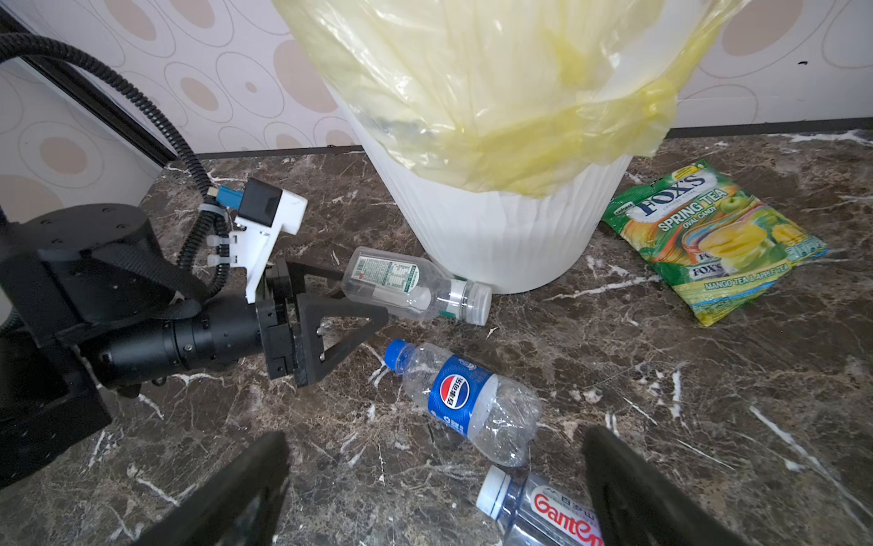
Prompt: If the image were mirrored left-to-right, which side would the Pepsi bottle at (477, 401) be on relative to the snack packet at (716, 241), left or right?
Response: right

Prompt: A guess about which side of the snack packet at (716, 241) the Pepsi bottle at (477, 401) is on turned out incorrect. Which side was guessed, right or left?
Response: right

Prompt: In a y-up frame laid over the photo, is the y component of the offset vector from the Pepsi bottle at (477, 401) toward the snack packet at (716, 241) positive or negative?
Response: positive

